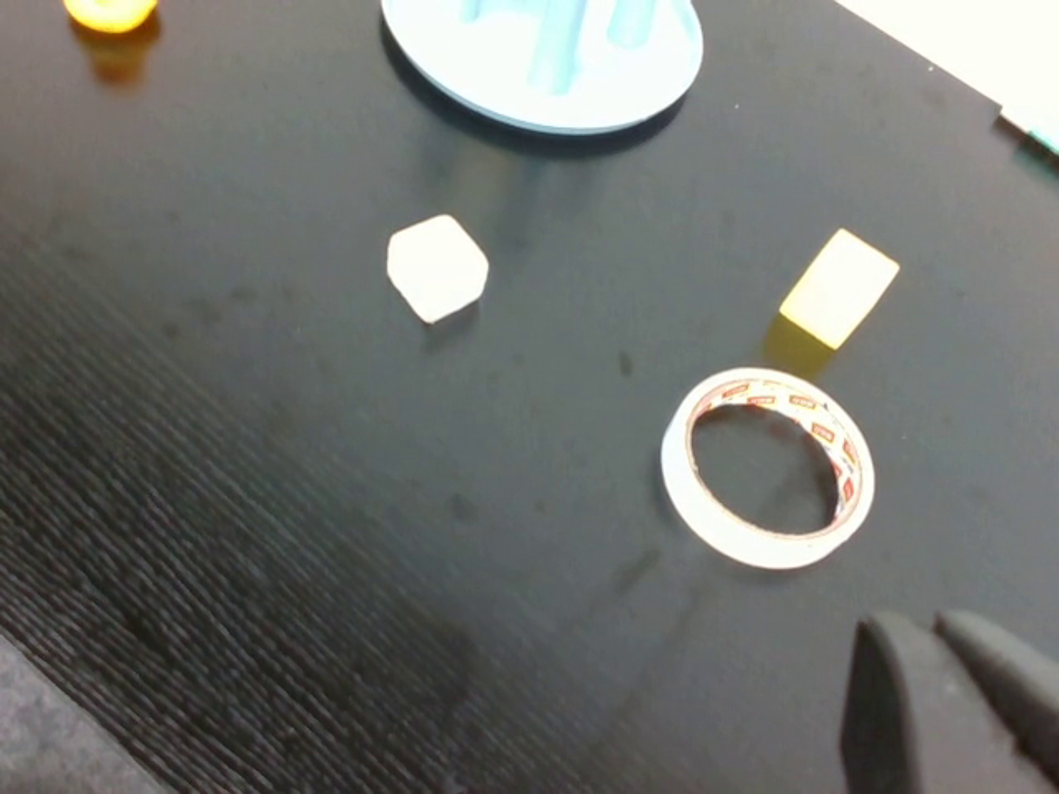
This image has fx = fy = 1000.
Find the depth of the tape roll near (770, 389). The estimated depth of the tape roll near (770, 389) from the camera is 479 mm.
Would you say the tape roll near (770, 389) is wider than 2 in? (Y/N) Y.
